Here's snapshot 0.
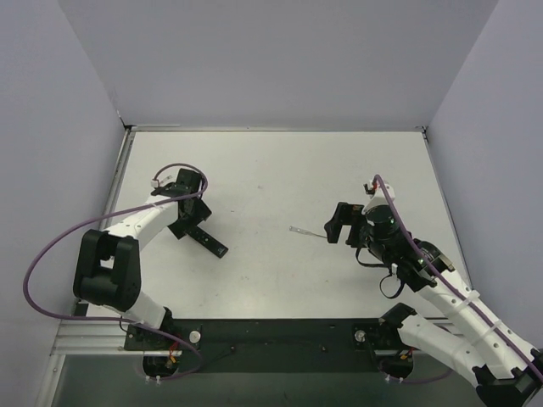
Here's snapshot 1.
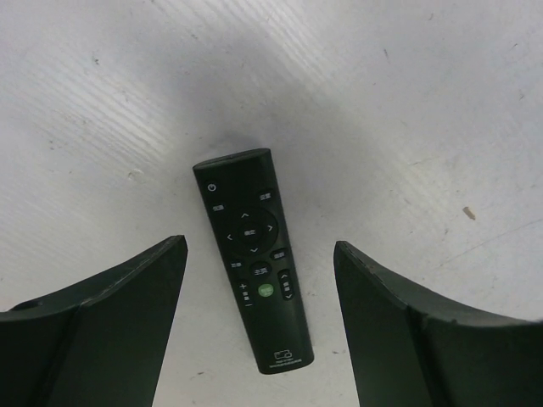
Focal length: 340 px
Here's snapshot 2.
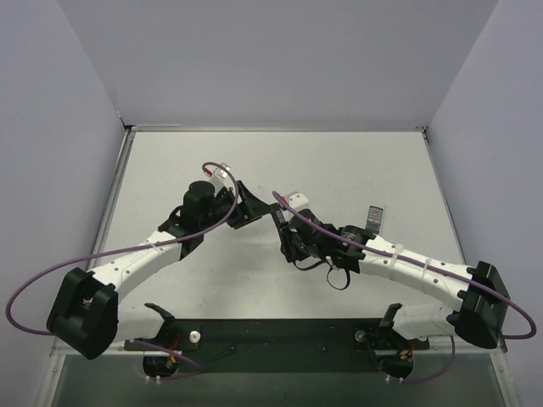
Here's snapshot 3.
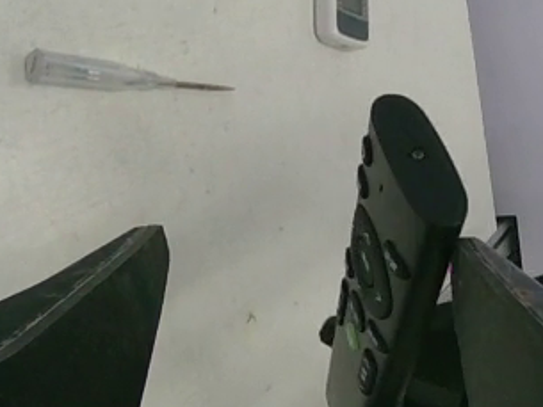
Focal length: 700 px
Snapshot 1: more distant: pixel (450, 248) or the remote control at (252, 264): pixel (450, 248)
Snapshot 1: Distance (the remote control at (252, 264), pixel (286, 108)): 0.08 meters
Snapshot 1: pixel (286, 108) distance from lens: 0.17 meters
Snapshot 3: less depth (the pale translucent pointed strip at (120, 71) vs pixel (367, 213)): pixel (367, 213)
